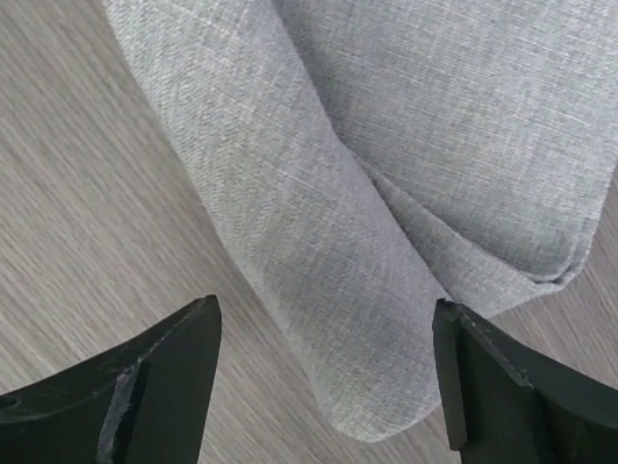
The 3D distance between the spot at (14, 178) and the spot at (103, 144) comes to 1.3 inches.
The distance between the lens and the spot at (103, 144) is 7.5 inches.
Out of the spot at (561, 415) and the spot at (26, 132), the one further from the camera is the spot at (26, 132).
